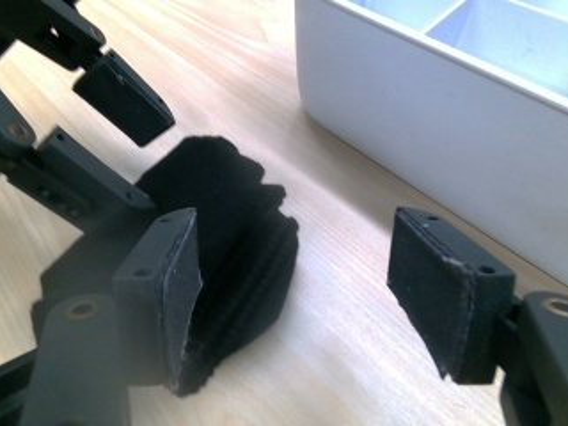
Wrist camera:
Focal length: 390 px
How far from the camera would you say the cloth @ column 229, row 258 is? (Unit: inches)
Its depth is about 6.4 in.
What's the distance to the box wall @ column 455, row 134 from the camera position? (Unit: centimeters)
Its depth is about 14.6 cm.
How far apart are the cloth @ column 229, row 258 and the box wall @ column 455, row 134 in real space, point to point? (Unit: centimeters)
Close to 10.0 cm.
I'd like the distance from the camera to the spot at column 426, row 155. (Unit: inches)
It's 6.5 in away.
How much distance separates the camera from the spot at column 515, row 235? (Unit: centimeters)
Somewhere near 16.1 cm.
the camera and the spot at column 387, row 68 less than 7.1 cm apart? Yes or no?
No.
